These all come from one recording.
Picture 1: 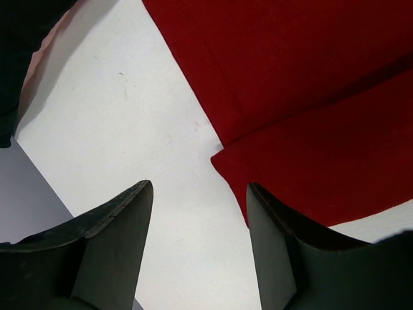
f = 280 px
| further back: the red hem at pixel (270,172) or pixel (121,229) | The red hem at pixel (270,172). |
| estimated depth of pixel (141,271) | 33.4 centimetres. |
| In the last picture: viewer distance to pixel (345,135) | 16.8 centimetres. |
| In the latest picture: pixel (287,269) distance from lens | 7.2 centimetres. |
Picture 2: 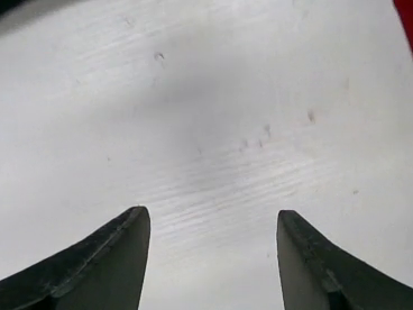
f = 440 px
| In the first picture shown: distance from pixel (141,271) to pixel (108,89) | 21.6 centimetres. |
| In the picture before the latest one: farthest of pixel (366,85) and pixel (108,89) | Pixel (108,89). |
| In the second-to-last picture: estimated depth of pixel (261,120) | 19.0 centimetres. |
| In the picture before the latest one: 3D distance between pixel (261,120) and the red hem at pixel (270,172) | 3.8 centimetres. |
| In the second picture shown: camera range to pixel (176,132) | 28.2 centimetres. |
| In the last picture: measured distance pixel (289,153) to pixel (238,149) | 3.4 centimetres. |
